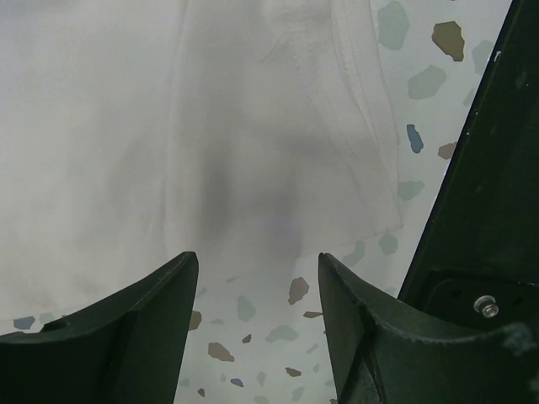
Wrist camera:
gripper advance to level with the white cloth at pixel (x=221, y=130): 2.1 in.
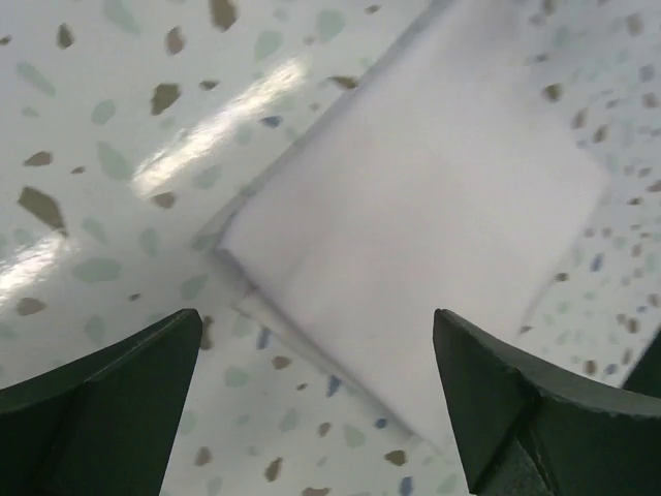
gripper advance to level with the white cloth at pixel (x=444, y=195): 5.4 in.
